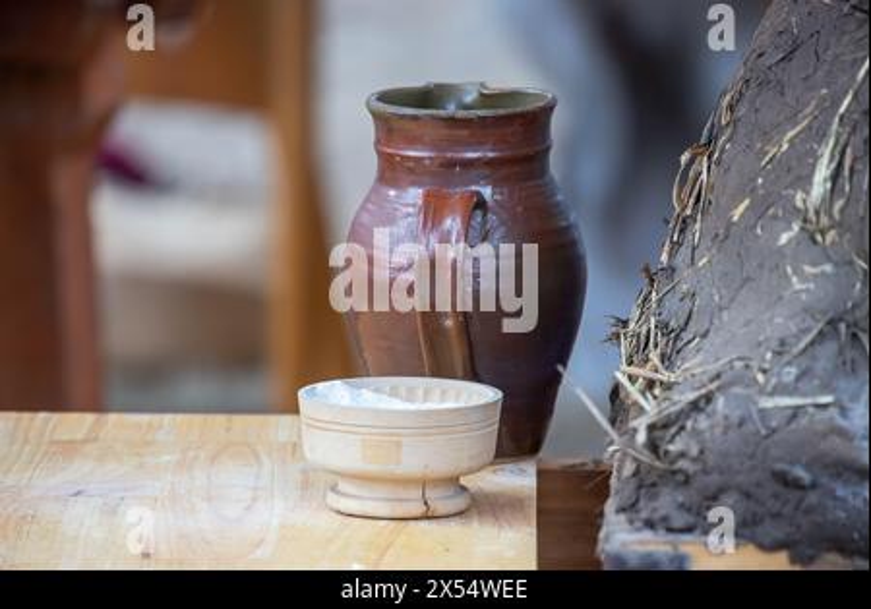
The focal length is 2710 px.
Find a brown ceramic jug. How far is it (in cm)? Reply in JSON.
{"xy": [473, 203], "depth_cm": 172.4}
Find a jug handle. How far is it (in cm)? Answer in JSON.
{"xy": [453, 321], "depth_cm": 172.0}
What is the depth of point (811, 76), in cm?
157.9
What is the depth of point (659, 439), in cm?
151.5
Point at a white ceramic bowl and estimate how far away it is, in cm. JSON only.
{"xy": [399, 441], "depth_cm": 159.1}
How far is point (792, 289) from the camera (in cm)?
150.8
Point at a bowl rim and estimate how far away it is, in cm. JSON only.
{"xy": [399, 412], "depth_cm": 158.6}
